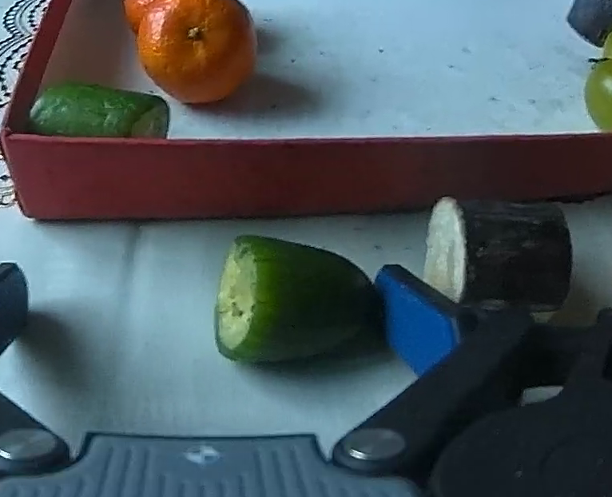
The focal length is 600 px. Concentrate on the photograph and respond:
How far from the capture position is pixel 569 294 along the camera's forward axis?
0.566ft

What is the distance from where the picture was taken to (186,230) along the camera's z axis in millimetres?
176

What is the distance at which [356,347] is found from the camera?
0.155 metres

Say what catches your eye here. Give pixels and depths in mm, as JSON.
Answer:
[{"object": "dark cut cylinder", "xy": [497, 255], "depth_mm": 142}, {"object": "red tray", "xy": [377, 175], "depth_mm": 169}]

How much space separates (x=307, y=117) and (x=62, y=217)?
95mm

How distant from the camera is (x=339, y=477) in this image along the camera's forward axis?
6.4cm

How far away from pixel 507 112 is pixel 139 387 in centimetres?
17.7

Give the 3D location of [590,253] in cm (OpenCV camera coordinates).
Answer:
(9.5, 0.6, 18.4)

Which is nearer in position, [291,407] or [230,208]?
[291,407]

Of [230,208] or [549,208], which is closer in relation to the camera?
[549,208]

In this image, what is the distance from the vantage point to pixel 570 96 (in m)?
0.247

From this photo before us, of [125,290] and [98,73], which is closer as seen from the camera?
[125,290]

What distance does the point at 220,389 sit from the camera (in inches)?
5.59

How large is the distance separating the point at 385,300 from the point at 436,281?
22 mm

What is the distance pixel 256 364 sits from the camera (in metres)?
0.148

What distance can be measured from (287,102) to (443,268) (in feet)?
0.320

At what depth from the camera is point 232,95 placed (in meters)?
0.219

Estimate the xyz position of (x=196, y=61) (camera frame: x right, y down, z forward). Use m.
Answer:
(-0.036, -0.062, 0.190)
